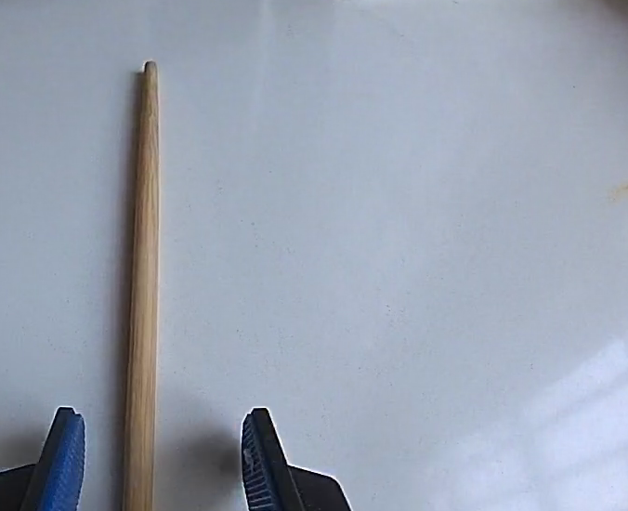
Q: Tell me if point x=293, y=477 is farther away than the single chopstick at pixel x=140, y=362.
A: No.
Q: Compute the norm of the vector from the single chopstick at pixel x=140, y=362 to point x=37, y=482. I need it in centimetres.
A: 5.2 cm.
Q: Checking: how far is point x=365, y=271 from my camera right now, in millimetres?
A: 160 mm.
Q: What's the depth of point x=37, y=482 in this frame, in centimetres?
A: 8.0 cm.
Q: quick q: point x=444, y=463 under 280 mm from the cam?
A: Yes.
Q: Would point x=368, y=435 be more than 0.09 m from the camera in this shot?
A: Yes.
